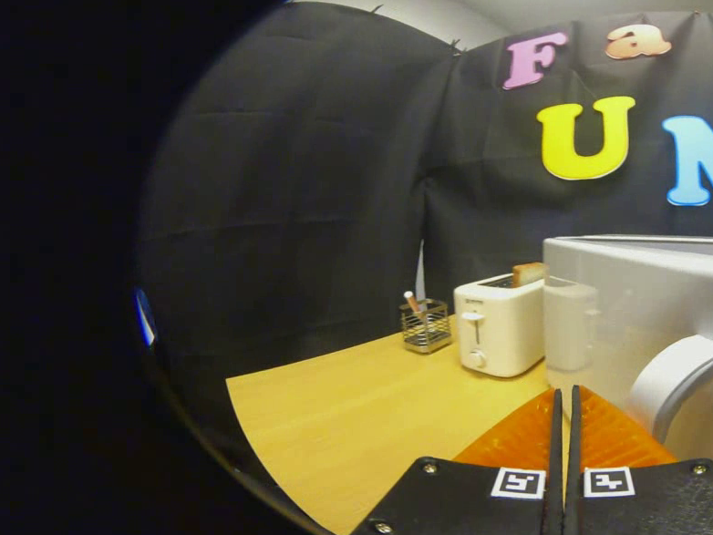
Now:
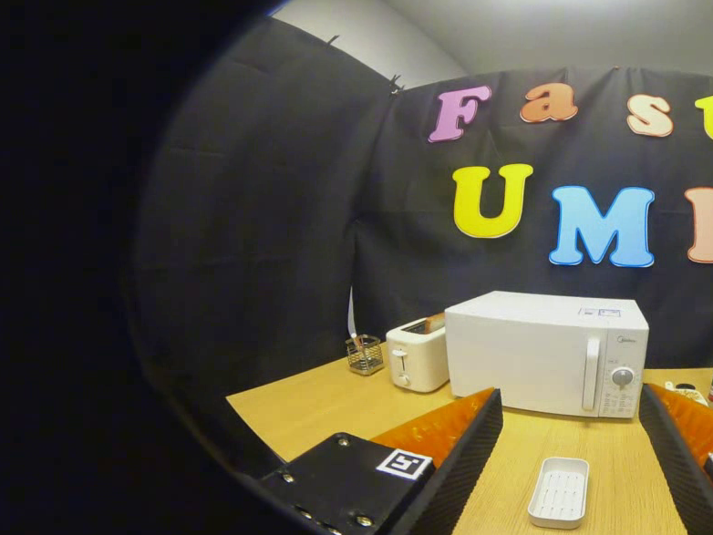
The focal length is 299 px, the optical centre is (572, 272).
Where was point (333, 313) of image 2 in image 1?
[398, 280]
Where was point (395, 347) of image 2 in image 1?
[466, 308]
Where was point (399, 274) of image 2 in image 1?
[479, 232]
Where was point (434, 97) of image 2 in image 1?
[503, 49]
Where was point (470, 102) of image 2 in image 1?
[546, 48]
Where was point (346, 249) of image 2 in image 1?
[414, 209]
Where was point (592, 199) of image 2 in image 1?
[711, 129]
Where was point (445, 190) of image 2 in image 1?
[529, 133]
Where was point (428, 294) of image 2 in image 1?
[515, 252]
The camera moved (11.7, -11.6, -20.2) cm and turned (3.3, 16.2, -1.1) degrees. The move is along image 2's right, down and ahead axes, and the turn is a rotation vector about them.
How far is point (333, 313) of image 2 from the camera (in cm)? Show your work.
Same point in image 1: (398, 280)
Lens distortion: too large to triangulate
Depth by eye: about 90.4 cm
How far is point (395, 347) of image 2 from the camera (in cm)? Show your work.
Same point in image 1: (466, 308)
Lens distortion: too large to triangulate
Depth by eye: about 57.7 cm
